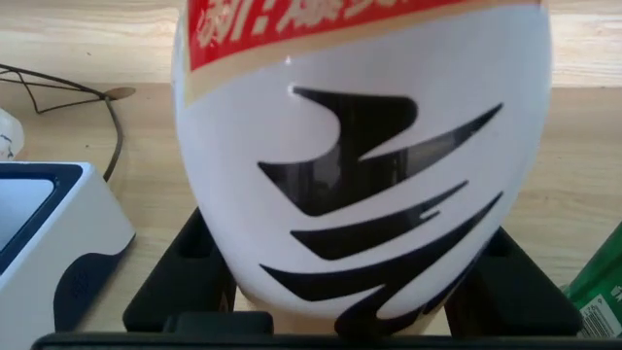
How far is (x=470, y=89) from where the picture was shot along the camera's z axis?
50 mm

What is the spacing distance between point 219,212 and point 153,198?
0.774 ft

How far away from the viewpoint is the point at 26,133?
37.9cm

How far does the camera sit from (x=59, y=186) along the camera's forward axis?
17.9cm

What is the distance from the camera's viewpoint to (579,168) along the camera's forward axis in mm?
276

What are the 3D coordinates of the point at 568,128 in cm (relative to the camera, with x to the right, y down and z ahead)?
(26.7, -4.7, 32.2)

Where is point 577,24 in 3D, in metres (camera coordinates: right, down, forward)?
(0.298, -0.167, 0.348)

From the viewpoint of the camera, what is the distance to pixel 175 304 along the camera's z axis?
0.067 meters

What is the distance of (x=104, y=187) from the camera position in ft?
0.649

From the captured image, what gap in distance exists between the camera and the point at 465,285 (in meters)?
0.078

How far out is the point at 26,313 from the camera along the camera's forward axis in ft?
0.482

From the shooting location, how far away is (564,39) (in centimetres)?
35.9

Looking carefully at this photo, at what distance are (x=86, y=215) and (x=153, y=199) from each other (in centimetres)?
8.7

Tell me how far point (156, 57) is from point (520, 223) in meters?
0.479

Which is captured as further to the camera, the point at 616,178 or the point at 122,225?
the point at 616,178

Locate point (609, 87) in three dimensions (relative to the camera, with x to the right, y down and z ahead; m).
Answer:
(0.368, -0.106, 0.384)

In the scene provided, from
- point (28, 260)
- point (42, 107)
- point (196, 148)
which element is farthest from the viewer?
point (42, 107)

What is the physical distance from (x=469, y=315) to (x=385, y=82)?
0.062 metres

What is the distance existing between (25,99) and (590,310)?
62.6cm

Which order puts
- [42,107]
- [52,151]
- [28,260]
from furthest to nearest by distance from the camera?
[42,107], [52,151], [28,260]

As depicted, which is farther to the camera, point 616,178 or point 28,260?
point 616,178

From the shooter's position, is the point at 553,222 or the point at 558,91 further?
the point at 558,91

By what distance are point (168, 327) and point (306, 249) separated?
3.1cm
